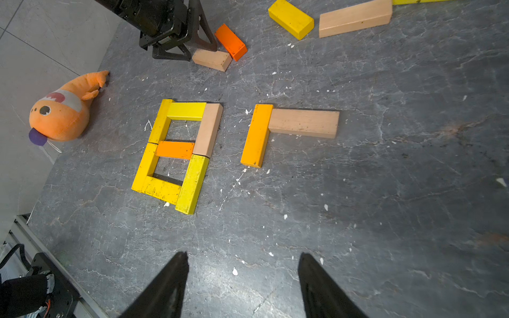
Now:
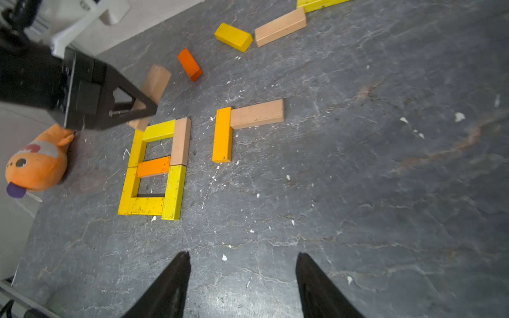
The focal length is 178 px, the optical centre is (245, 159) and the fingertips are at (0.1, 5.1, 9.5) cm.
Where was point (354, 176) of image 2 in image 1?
[412, 232]
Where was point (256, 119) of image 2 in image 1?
[302, 128]
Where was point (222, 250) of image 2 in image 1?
[234, 263]
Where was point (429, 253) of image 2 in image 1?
out of view
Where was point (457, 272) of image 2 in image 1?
out of view
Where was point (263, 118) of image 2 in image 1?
[310, 129]
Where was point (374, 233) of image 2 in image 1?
[423, 309]
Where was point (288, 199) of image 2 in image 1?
[321, 232]
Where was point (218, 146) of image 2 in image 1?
[250, 148]
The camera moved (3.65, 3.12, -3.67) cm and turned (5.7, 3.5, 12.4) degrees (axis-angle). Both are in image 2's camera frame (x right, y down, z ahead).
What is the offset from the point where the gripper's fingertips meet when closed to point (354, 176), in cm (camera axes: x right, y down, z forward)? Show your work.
In image 1: (412, 232)
Lens distortion: small
Without the rotation = (412, 232) rotated by (-5.7, -3.5, -12.4) degrees = (411, 212)
Parallax in x = 411 - 354 = 57 px
Pixels from centre = 411 - 245 = 166 px
Depth = (focal length · move right - pixels from centre · move ahead) / parallax = (178 · 3.65 - 166 · (-3.67)) / 57 = (649.7 - (-609.22)) / 57 = 1258.92 / 57 = 22.1 cm
Right of the camera = (x - centre x) · depth / focal length = (354 - 245) · 22.1 / 178 = 13.5 cm
Down from the camera = (y - centre y) · depth / focal length = (176 - 159) · 22.1 / 178 = 2.1 cm
Offset = (right, down, depth) - fingertips = (13.5, 2.1, 22.1) - (0.1, 5.1, 9.5) = (13.4, -3.0, 12.6) cm
Would closing now pinch that exact spot? no
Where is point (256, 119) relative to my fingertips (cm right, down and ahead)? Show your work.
In image 1: (302, 128)
Lens distortion: small
Without the rotation = (302, 128) rotated by (-5.7, -3.5, -12.4) degrees = (284, 136)
Parallax in x = 284 - 256 = 28 px
Pixels from centre = 284 - 245 = 39 px
Depth = (focal length · move right - pixels from centre · move ahead) / parallax = (178 · 3.65 - 39 · (-3.67)) / 28 = (649.7 - (-143.13)) / 28 = 792.83 / 28 = 28.3 cm
Right of the camera ≈ 1.8 cm
Down from the camera ≈ -5.9 cm
Offset = (right, down, depth) - fingertips = (1.8, -5.9, 28.3) - (0.1, 5.1, 9.5) = (1.7, -11.0, 18.8) cm
Would closing now pinch that exact spot? no
